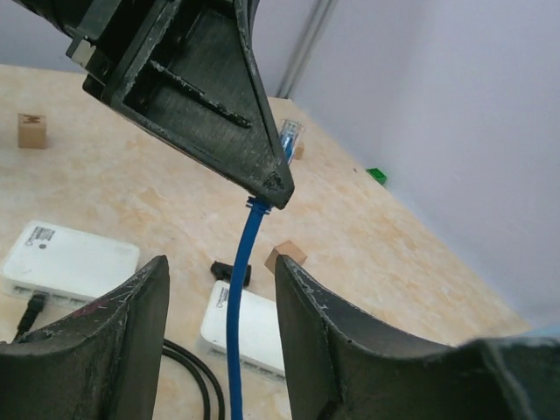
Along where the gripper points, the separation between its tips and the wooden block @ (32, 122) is 11.3 inches.
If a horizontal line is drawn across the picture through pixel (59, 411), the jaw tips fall above it.
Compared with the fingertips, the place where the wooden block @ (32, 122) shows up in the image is higher.
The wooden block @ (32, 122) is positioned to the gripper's left.
